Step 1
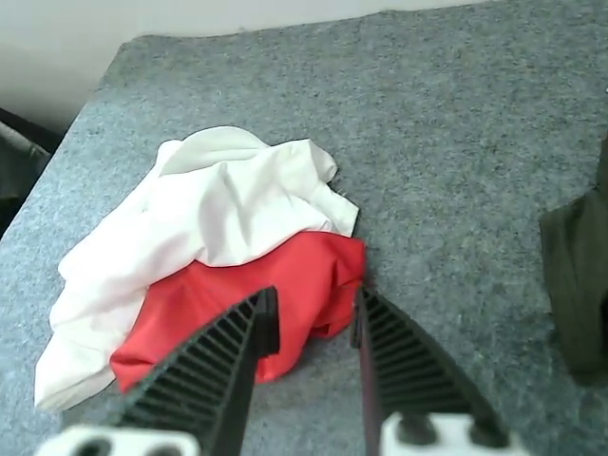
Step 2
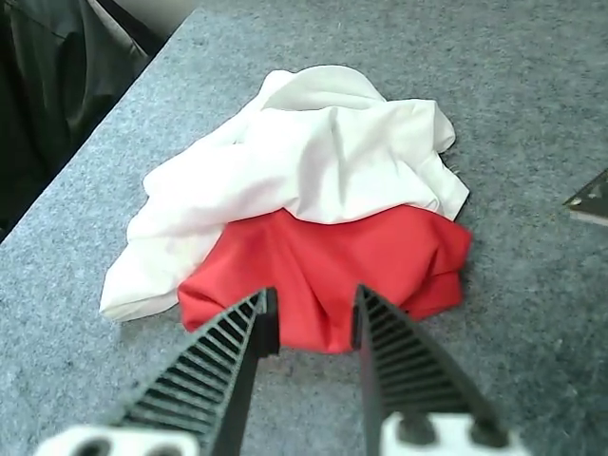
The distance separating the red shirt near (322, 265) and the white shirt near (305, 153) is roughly 0.074 m.
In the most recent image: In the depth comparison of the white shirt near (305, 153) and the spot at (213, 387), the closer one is the spot at (213, 387).
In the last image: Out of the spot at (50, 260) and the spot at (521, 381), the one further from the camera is the spot at (50, 260).
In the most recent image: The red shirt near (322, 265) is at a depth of 0.274 m.
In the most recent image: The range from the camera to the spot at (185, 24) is 0.513 m.
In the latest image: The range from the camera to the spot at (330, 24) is 0.448 m.
